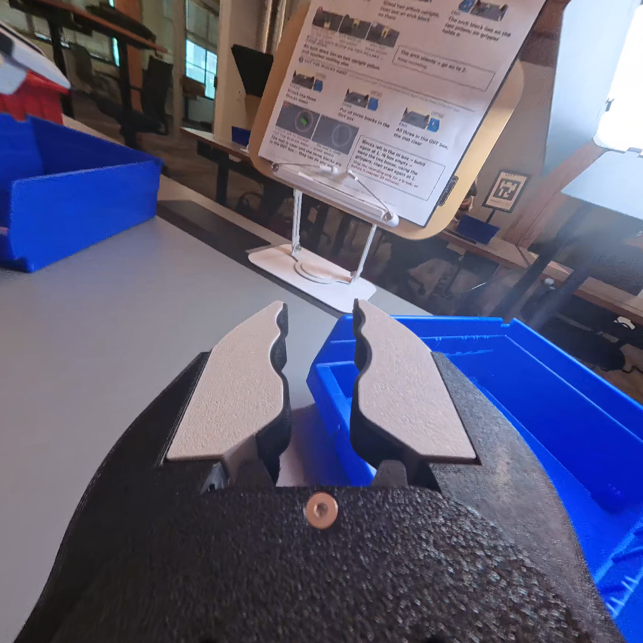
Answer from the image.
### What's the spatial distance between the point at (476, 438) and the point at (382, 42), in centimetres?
Approximately 49.4 centimetres.

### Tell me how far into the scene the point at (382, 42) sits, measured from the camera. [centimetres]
About 35.6 centimetres.

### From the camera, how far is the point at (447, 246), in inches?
I'd estimate 64.3 inches.

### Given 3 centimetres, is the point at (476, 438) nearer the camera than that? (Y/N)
N

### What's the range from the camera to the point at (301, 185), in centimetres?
It's roughly 40.7 centimetres from the lens.

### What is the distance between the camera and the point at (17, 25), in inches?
Close to 136.8 inches.

